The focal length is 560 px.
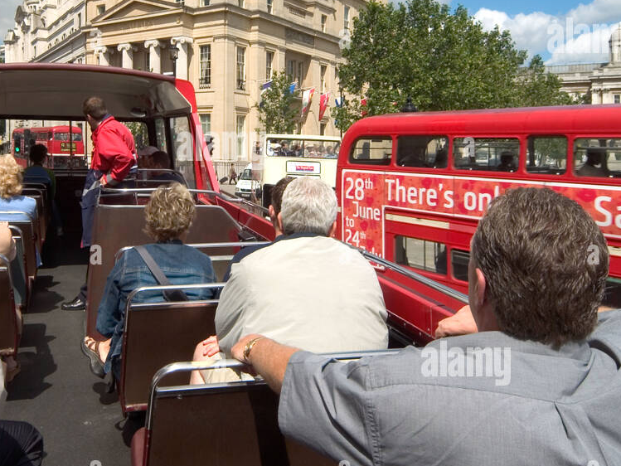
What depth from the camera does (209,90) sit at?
162 ft

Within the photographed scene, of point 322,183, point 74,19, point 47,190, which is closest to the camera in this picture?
point 322,183

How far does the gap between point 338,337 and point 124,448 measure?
1.91 metres

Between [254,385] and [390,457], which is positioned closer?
[390,457]

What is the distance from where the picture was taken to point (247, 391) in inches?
87.6

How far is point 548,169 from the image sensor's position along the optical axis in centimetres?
779

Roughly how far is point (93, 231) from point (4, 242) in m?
1.11

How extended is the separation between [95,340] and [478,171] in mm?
6434

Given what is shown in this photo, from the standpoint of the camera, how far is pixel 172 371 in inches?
84.3

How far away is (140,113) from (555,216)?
844 centimetres

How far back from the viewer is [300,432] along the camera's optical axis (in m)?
1.53

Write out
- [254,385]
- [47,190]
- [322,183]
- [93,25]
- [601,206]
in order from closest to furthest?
[254,385]
[322,183]
[601,206]
[47,190]
[93,25]

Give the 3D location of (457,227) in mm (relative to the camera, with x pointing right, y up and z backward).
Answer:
(2147, 109, -8961)

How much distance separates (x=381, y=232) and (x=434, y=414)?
29.5ft

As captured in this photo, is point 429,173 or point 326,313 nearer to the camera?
point 326,313

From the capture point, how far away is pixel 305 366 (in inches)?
61.5

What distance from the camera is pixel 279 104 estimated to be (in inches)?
1912

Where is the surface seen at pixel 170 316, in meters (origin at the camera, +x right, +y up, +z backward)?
(-0.80, -0.47, -3.15)

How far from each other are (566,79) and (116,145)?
276 feet

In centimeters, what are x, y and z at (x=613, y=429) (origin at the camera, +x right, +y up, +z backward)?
(63, -41, -135)

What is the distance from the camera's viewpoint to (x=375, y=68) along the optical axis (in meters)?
43.7

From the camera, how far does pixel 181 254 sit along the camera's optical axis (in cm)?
352

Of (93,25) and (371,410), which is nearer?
(371,410)
